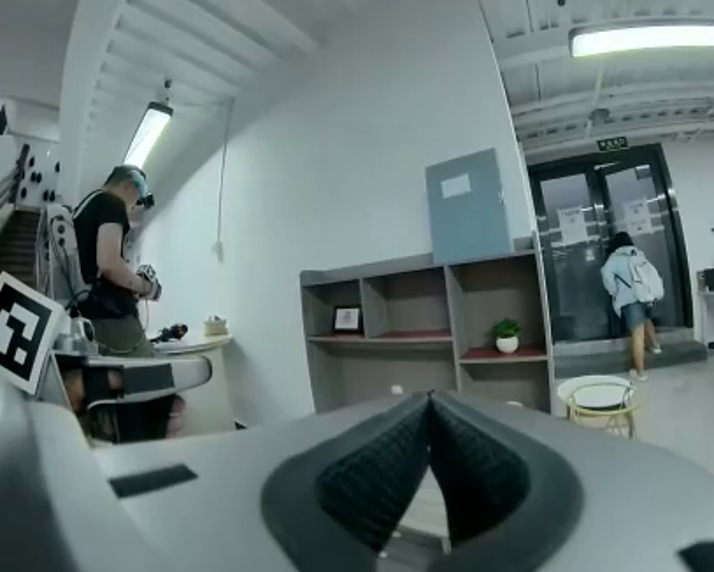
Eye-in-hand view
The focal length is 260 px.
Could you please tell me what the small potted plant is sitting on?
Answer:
A shelf of the grey shelving unit.
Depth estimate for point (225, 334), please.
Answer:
about 1.74 m
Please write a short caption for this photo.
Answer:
A gripper's view of a white room with a grey shelving unit and two people.
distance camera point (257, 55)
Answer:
about 1.55 m
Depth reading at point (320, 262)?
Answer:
about 1.26 m
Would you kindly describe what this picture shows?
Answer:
Above the dark-lined jaws of a gripper, the picture shows a bright indoor space with a grey shelving unit against a white wall, a person in a black top wearing headgear on the left, and a person with a pale backpack by dark-framed glass doors on the right.
